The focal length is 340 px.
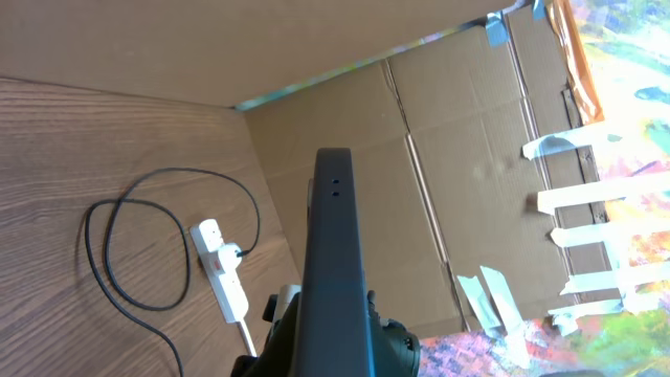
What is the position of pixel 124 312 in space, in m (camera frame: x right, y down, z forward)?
(-0.257, 0.150, 0.408)

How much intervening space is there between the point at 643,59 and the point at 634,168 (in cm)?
26.3

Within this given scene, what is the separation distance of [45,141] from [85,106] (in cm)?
9.4

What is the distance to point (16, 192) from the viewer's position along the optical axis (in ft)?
1.258

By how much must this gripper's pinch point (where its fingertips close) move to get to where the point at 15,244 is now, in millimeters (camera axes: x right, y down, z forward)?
(-350, 27, 273)

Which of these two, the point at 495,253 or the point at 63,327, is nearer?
the point at 63,327

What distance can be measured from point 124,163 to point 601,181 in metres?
1.066

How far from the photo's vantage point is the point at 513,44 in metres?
0.859

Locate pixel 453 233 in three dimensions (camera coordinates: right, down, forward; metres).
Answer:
(0.325, 0.121, 0.936)

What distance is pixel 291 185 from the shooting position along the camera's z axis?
40.10 inches

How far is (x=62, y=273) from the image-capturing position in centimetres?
40.5

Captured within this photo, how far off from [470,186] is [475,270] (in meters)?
0.235

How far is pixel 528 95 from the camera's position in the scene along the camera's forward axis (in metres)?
0.868

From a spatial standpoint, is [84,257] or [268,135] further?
[268,135]

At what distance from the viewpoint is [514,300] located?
933mm

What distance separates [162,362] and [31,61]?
0.432 m

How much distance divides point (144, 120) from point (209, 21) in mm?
266

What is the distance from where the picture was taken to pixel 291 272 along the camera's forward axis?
1011 millimetres

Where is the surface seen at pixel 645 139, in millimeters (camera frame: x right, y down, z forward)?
(766, -122, 834)

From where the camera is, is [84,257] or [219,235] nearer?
[84,257]

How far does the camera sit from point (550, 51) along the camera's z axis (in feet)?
2.781

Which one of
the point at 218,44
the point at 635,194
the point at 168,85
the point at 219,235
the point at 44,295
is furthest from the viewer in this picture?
the point at 635,194

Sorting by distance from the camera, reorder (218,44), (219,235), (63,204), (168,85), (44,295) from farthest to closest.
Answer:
1. (219,235)
2. (168,85)
3. (218,44)
4. (63,204)
5. (44,295)

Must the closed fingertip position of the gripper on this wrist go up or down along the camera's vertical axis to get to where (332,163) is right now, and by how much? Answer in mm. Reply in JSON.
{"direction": "up", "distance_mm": 42}

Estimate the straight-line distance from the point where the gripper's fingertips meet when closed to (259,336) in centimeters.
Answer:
74.3

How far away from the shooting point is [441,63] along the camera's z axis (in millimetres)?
888

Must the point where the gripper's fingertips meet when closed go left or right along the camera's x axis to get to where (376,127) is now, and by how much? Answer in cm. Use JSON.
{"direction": "right", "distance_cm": 11.2}
